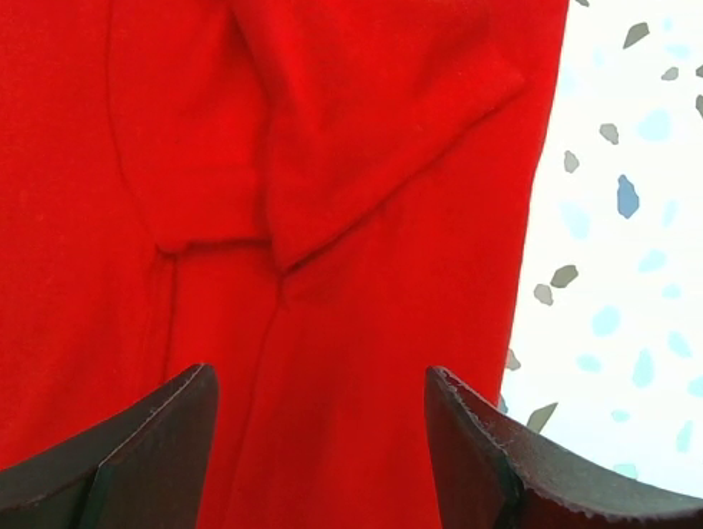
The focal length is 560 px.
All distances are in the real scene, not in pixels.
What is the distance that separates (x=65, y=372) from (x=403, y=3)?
184mm

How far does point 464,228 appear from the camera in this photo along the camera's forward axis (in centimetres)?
22.3

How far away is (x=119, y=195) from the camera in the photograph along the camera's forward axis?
0.689 feet

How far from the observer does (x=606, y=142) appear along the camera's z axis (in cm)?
25.2

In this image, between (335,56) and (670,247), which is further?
(670,247)

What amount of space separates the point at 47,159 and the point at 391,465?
17.4 centimetres

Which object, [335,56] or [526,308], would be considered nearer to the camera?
[335,56]

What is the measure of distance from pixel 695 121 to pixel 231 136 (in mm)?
212

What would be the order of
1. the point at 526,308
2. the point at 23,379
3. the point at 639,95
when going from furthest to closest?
the point at 639,95
the point at 526,308
the point at 23,379

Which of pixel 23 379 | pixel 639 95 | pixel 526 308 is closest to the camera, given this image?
pixel 23 379

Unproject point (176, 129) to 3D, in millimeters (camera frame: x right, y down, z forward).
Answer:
(-67, -52, 216)

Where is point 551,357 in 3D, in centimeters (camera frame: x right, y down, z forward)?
(8.5, 4.0, 23.5)

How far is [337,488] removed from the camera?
0.681ft

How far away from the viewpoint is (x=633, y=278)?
0.246 meters

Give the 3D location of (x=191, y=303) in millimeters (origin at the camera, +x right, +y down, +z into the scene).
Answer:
(-60, 15, 209)

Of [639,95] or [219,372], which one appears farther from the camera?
[639,95]

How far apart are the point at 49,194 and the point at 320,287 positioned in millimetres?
107

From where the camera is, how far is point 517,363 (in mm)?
233

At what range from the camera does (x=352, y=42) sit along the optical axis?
0.687ft

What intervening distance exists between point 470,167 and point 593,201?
64mm

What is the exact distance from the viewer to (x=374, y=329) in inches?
8.52

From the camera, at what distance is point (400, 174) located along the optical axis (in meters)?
0.219

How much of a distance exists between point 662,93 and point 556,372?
0.139 metres
